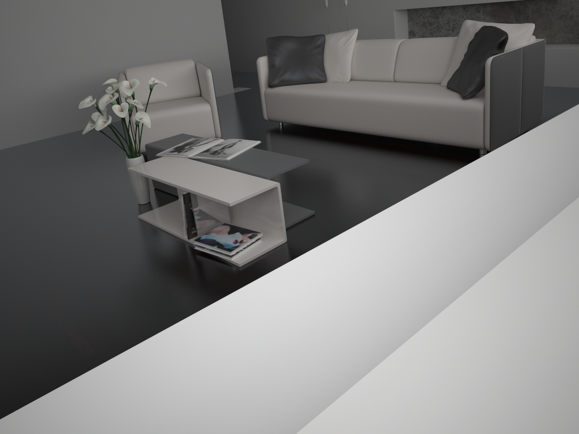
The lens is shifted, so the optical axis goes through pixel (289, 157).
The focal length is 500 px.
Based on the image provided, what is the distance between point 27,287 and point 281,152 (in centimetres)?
209

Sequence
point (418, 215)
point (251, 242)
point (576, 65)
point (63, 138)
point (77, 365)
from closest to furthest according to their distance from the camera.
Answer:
1. point (418, 215)
2. point (77, 365)
3. point (251, 242)
4. point (576, 65)
5. point (63, 138)

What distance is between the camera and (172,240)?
2.60 meters

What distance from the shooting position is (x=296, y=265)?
0.49 metres

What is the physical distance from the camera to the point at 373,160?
349cm

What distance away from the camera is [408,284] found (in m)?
0.44

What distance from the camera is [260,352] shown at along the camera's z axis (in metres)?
0.38

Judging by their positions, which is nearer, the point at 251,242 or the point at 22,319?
the point at 22,319

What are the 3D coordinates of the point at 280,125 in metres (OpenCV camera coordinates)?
(-0.08, -0.31, 4.76)

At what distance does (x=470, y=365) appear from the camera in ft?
0.85

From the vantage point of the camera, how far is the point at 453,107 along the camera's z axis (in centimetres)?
329

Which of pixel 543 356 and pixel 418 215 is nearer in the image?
pixel 543 356

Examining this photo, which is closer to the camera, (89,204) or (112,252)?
(112,252)

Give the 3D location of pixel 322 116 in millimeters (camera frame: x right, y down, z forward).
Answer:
(273, -341, 4184)

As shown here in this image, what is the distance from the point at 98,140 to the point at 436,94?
11.0ft

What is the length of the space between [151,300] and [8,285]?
0.79 metres

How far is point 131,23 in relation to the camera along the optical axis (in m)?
5.80

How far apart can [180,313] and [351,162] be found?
1.85 meters

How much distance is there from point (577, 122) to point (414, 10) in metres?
5.90

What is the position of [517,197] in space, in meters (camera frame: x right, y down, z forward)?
(0.27, 0.05, 0.59)

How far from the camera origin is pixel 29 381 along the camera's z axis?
168cm

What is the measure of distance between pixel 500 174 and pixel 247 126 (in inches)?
169

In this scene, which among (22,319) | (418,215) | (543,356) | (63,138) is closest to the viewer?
(543,356)
